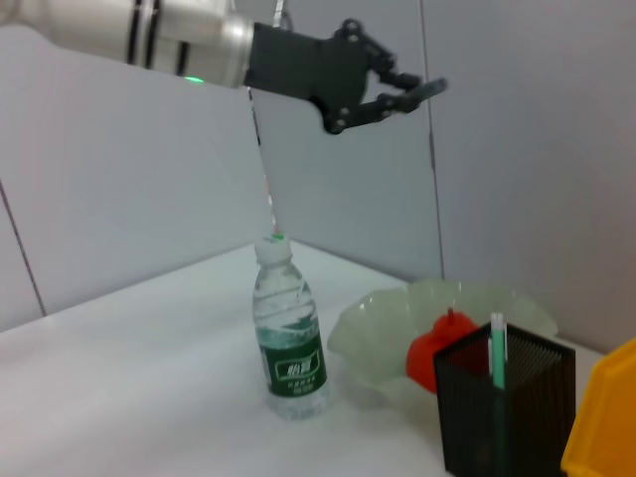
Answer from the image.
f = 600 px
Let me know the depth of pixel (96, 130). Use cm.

That's 89.5 cm.

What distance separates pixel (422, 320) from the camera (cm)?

I'd say 67.5 cm.

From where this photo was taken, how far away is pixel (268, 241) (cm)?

Somewhere near 52.8 cm.

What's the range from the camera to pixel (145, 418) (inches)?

The depth is 24.1 in.

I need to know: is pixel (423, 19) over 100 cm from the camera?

No.

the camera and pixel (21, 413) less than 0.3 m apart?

No.

